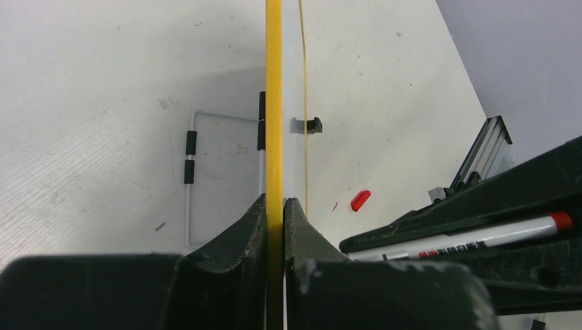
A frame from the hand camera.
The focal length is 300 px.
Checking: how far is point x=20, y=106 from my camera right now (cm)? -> 25.0 cm.
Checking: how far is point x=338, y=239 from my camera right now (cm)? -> 43.8 cm.
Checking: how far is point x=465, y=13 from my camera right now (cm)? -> 65.8 cm.
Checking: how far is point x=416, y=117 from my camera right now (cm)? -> 57.0 cm.
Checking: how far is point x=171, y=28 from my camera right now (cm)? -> 32.5 cm.
